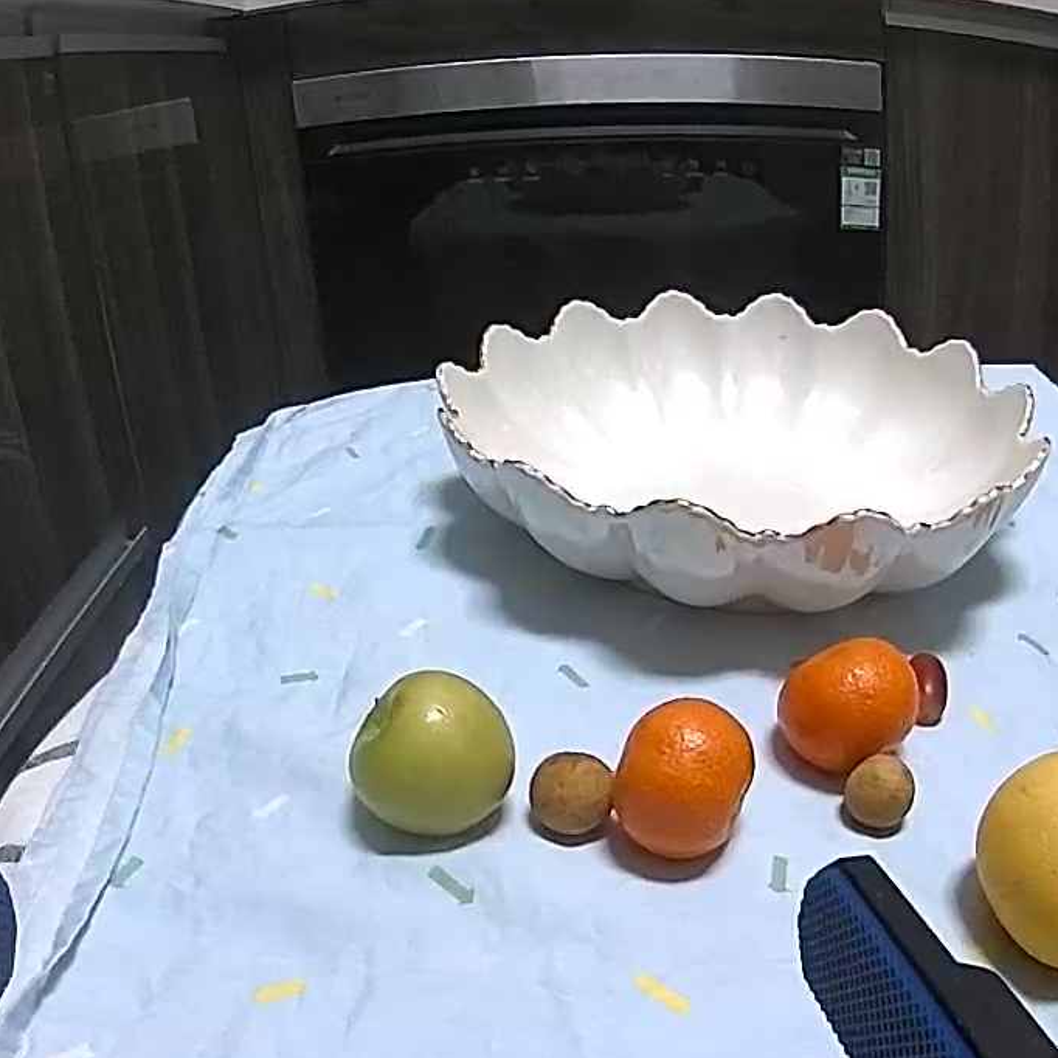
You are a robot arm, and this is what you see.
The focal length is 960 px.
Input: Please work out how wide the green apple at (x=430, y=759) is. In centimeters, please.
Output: 4.5 cm
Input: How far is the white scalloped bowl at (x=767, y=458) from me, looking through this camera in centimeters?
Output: 48.5 cm
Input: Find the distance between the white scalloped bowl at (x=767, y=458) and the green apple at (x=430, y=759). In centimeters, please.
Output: 31.5 cm
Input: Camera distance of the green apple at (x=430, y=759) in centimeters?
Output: 26.1 cm
